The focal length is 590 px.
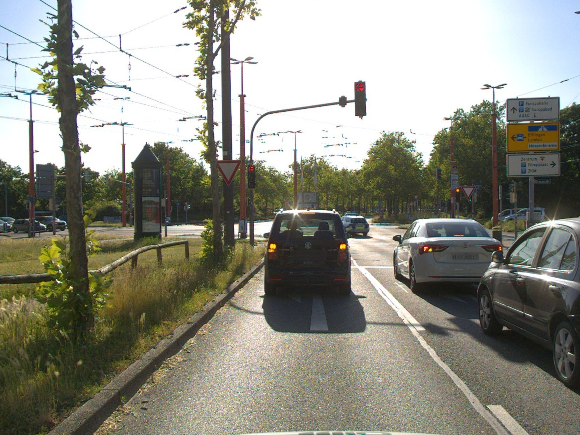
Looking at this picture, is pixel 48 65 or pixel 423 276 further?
pixel 423 276

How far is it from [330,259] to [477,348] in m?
4.43

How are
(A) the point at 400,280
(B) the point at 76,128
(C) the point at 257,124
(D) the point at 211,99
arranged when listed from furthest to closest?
(C) the point at 257,124 → (D) the point at 211,99 → (A) the point at 400,280 → (B) the point at 76,128

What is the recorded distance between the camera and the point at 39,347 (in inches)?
221

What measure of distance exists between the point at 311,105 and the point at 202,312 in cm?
1321

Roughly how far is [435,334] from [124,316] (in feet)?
13.1

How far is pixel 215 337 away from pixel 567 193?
76047 millimetres

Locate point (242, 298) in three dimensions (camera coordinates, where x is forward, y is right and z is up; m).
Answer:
(10.88, -0.87, -1.42)

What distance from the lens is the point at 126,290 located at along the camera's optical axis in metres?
7.94

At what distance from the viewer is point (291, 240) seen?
11080 mm

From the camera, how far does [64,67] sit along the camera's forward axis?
21.4 feet

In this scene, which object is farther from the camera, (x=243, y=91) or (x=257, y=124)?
(x=243, y=91)

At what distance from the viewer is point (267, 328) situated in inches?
322

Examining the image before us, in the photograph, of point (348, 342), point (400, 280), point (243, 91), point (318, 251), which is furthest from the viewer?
point (243, 91)

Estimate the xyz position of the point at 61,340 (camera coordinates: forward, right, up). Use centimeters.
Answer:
(625, -240, -123)

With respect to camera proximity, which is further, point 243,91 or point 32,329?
point 243,91

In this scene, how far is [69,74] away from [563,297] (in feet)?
18.4

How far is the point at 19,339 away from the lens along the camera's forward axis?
5642mm

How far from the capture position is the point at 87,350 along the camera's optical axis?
6.00 meters

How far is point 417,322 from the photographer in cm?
843

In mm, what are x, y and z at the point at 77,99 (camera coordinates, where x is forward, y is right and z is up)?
(6641, -2379, 1261)

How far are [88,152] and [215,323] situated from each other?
2991 mm

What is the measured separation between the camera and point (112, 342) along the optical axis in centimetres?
640
